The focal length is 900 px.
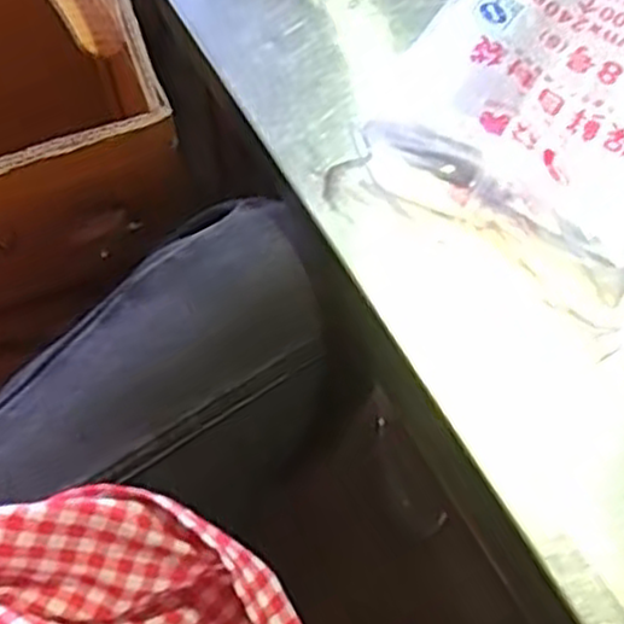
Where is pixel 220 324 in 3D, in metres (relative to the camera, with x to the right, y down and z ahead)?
(-0.048, 0.006, 0.469)

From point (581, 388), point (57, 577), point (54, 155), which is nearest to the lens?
point (57, 577)

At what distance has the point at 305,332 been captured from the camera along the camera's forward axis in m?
0.482

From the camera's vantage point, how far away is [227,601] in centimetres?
46.0

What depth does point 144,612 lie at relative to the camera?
0.447 m

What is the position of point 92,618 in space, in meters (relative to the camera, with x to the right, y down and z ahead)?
(-0.103, 0.144, 0.425)

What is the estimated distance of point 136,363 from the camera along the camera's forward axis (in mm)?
458

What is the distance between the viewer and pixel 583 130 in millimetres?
472

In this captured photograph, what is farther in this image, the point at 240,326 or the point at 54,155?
the point at 54,155

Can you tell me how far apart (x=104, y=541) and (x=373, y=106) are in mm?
263

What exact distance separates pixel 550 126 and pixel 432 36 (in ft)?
0.283

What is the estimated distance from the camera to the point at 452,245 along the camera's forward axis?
0.483m

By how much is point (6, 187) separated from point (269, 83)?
16.4cm

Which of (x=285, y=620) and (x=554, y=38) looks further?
(x=554, y=38)

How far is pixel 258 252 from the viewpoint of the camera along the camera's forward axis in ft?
1.603

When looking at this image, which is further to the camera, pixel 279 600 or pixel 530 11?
pixel 530 11

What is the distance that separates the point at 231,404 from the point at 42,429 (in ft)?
0.310

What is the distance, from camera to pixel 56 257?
60.1 centimetres

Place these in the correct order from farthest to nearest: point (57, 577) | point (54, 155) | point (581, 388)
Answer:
point (54, 155) → point (581, 388) → point (57, 577)

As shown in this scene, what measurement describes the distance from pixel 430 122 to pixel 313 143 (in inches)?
2.61

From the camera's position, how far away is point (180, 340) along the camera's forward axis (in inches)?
18.20

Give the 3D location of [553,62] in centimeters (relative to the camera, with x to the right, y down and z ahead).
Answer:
(12.9, -13.4, 48.5)

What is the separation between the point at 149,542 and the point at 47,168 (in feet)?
0.754
